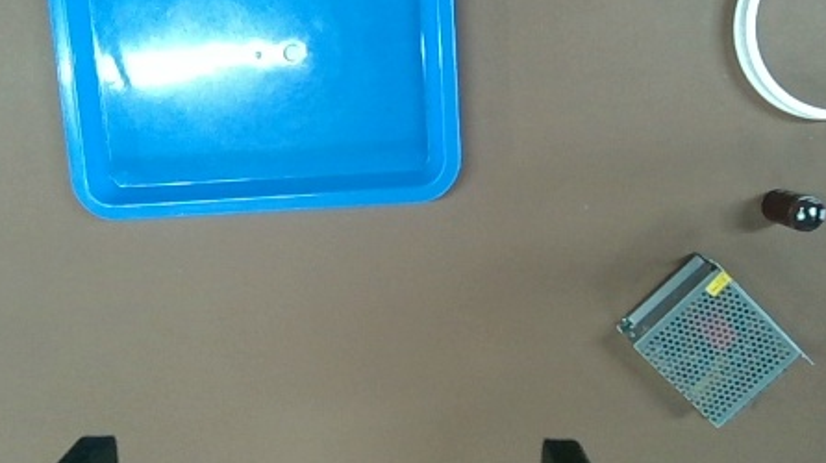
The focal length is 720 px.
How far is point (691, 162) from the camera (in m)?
0.626
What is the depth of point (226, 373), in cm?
66.7
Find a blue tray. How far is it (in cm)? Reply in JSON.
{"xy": [87, 34], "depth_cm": 61.7}
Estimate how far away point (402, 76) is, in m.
0.621
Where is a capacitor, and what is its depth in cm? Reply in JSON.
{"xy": [793, 210], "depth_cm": 58.2}
